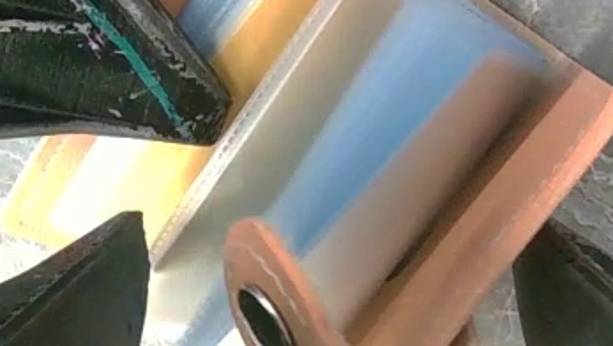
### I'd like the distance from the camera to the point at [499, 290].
The point at [499, 290] sits about 178 millimetres away.

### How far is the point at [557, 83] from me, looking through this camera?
123 millimetres or so.

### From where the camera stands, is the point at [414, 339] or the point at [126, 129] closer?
The point at [414, 339] is nearer.

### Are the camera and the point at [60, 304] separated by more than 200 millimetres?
Nope.

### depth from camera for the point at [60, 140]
It's about 166 millimetres away.

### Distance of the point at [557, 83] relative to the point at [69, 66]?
approx 85 millimetres

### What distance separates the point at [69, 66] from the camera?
Roughly 138 millimetres from the viewpoint.

